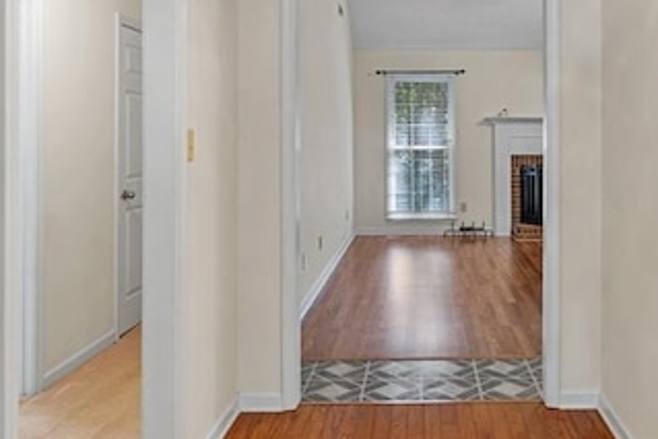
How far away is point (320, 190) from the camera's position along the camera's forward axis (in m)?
6.19

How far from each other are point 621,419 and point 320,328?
2.35m

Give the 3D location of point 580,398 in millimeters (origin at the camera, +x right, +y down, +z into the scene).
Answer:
(1202, 848, 3231)

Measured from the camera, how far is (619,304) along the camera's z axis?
113 inches

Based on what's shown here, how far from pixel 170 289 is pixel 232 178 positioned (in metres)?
0.82

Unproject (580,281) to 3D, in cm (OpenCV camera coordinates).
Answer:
(121, 30, 319)

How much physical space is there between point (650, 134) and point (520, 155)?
6.69m

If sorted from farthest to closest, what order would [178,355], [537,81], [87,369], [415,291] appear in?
1. [537,81]
2. [415,291]
3. [87,369]
4. [178,355]

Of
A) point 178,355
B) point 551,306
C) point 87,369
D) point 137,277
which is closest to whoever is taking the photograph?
point 178,355

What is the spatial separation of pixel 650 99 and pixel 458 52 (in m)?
6.96

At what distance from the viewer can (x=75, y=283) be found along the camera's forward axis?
4105 millimetres

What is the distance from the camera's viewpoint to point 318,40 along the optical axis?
601 cm

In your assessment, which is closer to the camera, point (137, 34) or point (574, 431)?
point (574, 431)

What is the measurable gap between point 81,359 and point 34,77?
5.26 feet

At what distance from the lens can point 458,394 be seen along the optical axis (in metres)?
3.48

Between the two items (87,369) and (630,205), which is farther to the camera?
(87,369)

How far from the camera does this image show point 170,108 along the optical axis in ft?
8.24

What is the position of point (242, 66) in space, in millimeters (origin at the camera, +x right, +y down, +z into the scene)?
(-410, -743, 3297)

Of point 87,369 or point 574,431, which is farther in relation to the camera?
point 87,369

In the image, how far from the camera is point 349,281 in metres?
6.41

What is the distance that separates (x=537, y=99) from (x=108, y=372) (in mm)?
6843

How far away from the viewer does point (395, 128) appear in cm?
928

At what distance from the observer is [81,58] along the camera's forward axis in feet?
13.2
